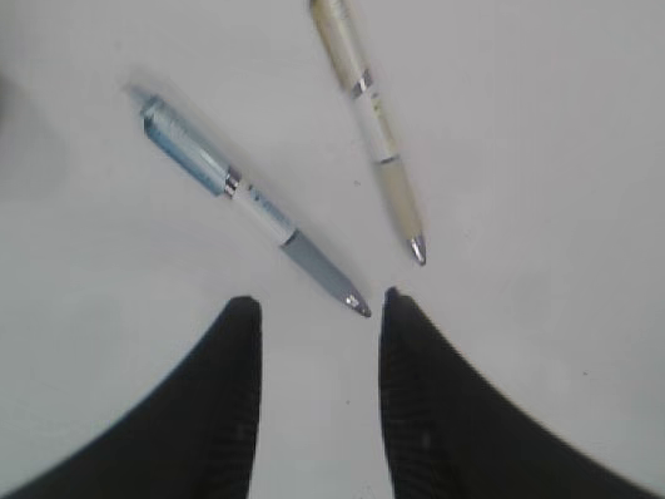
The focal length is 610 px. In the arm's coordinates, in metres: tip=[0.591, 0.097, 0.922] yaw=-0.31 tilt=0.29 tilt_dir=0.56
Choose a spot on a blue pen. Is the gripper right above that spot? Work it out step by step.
Blue pen: pixel (248, 201)
Going straight down, the gripper lands at: (251, 199)
Offset right in the image: about -0.002 m
Offset up in the image: about -0.001 m
Image right, in the arm's axes = (cos(yaw), sin(yaw)) = (cos(-0.31), sin(-0.31)) = (0.952, -0.305)
Image up, in the arm's axes = (-sin(yaw), cos(yaw)) = (0.305, 0.952)
Move = offset right * image right + offset up * image up = -0.002 * (0.952, -0.305) + (-0.001) * (0.305, 0.952) = (-0.002, 0.000) m
New position = tip + move = (0.591, 0.097) + (-0.002, 0.000) = (0.589, 0.097) m
Distance to move = sqrt((-0.002)^2 + 0.000^2) = 0.002 m
Lined up (within 0.02 m)? 0.002 < 0.02, so yes
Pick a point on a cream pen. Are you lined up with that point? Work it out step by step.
Cream pen: pixel (365, 107)
Going straight down, the gripper lands at: (251, 199)
Offset right in the image: about 0.050 m
Offset up in the image: about 0.040 m
Image right, in the arm's axes = (cos(yaw), sin(yaw)) = (cos(-0.31), sin(-0.31)) = (0.952, -0.305)
Image up, in the arm's axes = (-sin(yaw), cos(yaw)) = (0.305, 0.952)
Move = offset right * image right + offset up * image up = 0.050 * (0.952, -0.305) + 0.040 * (0.305, 0.952) = (0.060, 0.023) m
New position = tip + move = (0.591, 0.097) + (0.060, 0.023) = (0.651, 0.120) m
Distance to move = sqrt(0.060^2 + 0.023^2) = 0.064 m
Lined up (within 0.02 m)? 0.064 >= 0.02, so no
